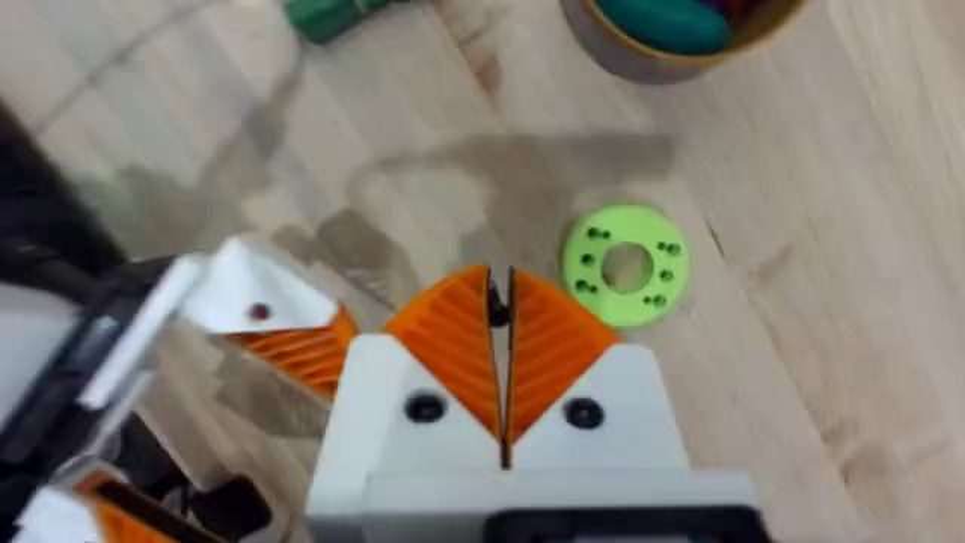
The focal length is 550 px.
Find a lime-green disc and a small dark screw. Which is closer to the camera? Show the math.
Lime-green disc: at (635, 225), depth ≈ 38.5 cm
Small dark screw: at (581, 409), depth ≈ 14.0 cm
Compare the depths: 14.0 < 38.5
Answer: small dark screw
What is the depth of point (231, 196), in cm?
39.6
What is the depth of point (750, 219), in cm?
40.6
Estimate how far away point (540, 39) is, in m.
0.377
